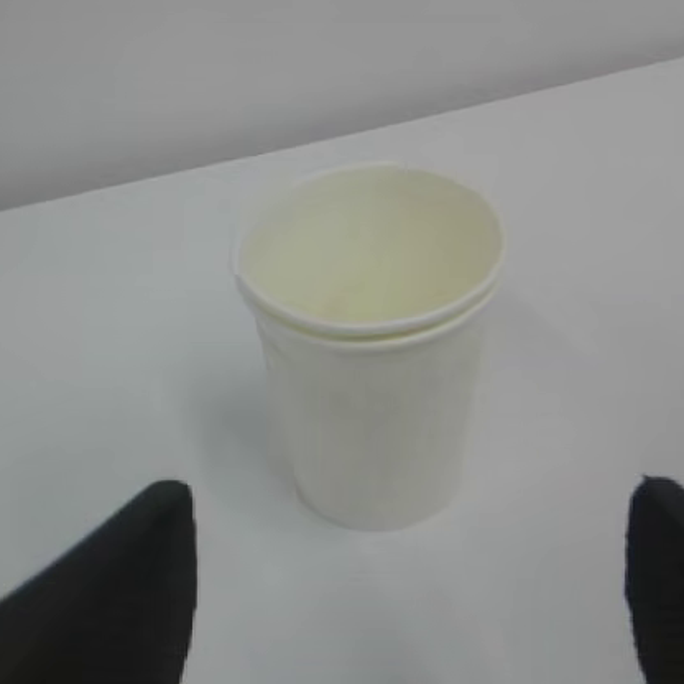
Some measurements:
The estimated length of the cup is 104 millimeters.
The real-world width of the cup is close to 58 millimeters.
